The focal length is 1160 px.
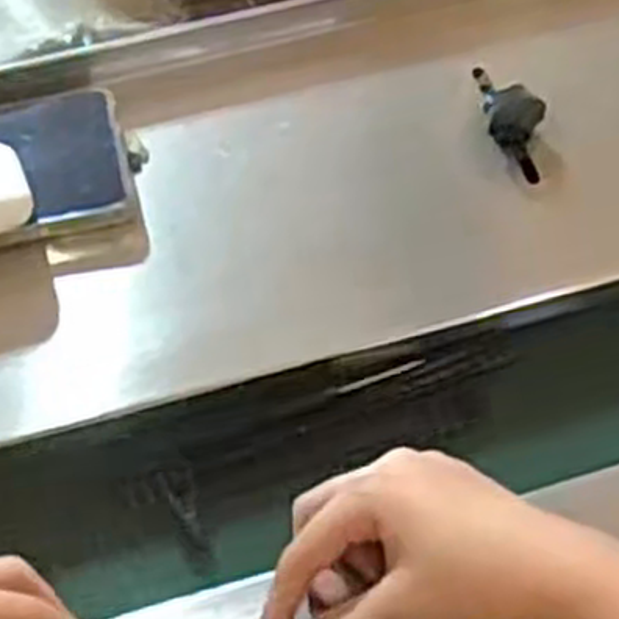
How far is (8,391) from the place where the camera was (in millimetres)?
495

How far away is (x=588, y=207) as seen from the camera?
1.811 ft

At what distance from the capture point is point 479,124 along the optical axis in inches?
21.90

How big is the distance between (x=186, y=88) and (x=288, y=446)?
183 millimetres

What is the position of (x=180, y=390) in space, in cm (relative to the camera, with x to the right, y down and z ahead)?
(-5.7, 3.5, 50.5)

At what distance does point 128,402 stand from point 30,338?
5.4 centimetres

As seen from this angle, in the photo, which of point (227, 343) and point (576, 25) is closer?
point (227, 343)

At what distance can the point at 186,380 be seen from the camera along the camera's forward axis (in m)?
0.506

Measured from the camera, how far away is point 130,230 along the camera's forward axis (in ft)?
1.731

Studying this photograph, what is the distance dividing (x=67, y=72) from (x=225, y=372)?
168 mm

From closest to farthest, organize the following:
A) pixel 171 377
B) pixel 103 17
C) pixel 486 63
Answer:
pixel 171 377 < pixel 486 63 < pixel 103 17

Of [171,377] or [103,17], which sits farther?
[103,17]

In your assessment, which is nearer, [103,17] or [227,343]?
[227,343]

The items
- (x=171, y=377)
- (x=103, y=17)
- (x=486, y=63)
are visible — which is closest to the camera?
(x=171, y=377)

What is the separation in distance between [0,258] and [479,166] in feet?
0.745

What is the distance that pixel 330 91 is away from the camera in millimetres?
563

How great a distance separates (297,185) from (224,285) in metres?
0.061

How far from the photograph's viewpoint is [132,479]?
0.488 m

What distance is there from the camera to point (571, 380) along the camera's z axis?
0.524 metres

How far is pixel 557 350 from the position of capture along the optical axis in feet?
1.725

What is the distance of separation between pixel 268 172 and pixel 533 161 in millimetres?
127

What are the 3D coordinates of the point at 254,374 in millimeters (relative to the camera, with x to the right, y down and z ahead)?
(-25, 29, 511)

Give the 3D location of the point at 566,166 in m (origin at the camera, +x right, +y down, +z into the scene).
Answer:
(0.122, -0.068, 0.558)
